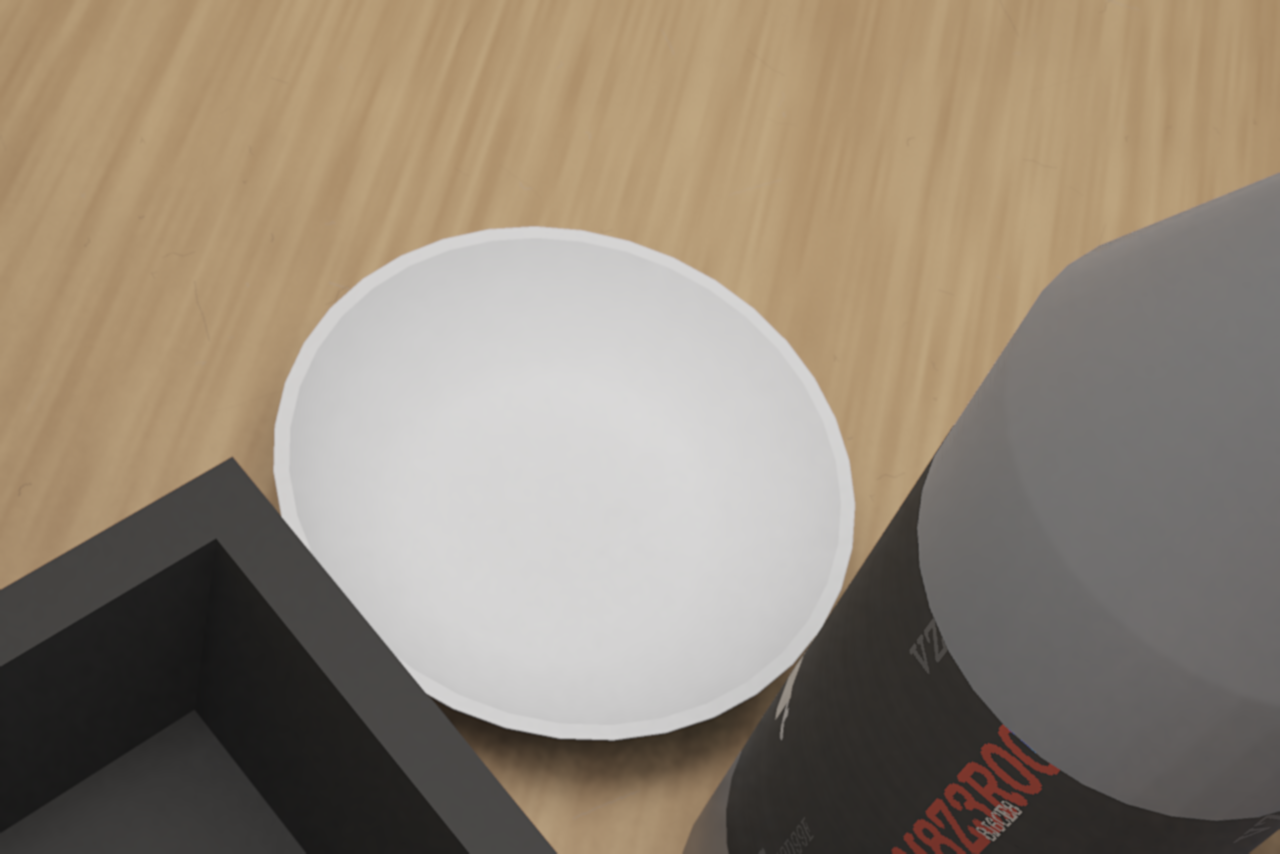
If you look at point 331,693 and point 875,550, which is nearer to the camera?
point 875,550

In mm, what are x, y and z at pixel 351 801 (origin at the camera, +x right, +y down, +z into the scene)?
(-51, 67, 389)

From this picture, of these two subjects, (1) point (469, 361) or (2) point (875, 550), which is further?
(1) point (469, 361)

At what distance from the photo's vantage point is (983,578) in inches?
11.65

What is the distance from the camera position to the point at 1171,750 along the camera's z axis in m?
0.29

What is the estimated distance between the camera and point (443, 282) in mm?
480

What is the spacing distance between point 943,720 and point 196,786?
17.4cm

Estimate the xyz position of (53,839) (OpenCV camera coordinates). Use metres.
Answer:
(-0.112, 0.079, 0.416)

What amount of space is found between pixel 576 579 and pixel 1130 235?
199 mm

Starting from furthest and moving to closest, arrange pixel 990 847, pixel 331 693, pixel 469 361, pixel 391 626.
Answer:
pixel 469 361
pixel 391 626
pixel 331 693
pixel 990 847

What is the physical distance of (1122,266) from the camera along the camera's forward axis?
0.930ft

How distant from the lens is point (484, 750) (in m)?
0.45

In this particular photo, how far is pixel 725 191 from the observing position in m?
0.54

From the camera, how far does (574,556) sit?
1.549ft

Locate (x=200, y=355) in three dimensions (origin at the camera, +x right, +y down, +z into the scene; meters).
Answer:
(-0.097, -0.016, 0.482)

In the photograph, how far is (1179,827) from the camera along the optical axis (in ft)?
1.00

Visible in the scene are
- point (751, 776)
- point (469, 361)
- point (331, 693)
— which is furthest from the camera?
point (469, 361)

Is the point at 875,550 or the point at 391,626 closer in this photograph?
the point at 875,550

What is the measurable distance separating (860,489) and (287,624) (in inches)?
6.83

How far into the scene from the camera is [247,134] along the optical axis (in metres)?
0.52

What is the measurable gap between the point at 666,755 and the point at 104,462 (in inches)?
5.28

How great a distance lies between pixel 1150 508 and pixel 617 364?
238mm
